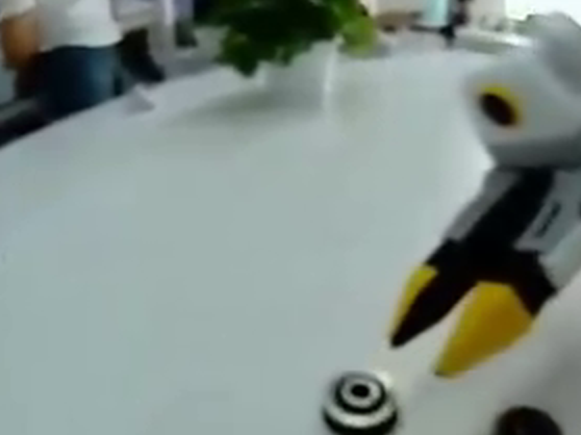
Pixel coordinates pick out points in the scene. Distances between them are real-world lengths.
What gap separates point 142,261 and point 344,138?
37.8 cm

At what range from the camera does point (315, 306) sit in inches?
12.81

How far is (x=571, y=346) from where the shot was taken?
0.259 meters

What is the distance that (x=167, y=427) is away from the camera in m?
0.236

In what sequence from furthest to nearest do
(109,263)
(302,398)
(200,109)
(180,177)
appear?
(200,109) > (180,177) > (109,263) > (302,398)

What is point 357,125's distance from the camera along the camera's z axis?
72.5 centimetres

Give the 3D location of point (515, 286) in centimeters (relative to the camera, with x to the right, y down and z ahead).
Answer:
(10.0, 2.9, 17.8)

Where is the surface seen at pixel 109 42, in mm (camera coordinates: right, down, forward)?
(-553, -538, 1190)

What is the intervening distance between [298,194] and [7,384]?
35.3 centimetres

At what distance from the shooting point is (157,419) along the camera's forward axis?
0.795ft

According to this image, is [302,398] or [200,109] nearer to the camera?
[302,398]

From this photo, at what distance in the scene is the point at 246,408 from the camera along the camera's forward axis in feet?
0.806

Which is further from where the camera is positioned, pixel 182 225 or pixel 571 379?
pixel 182 225

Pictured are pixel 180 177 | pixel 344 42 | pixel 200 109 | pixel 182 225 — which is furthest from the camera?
pixel 200 109

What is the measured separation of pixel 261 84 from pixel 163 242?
76.7 centimetres

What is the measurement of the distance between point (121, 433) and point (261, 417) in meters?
0.089

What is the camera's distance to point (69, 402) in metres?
0.256

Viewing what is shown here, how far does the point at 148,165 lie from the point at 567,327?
1.889ft

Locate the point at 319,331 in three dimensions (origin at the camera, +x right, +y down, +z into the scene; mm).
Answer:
(20, 79, 300)

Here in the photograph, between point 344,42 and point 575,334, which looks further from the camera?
point 344,42

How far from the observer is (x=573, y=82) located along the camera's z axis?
182 mm

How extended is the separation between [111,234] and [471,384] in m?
0.385

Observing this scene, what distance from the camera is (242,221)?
453 millimetres
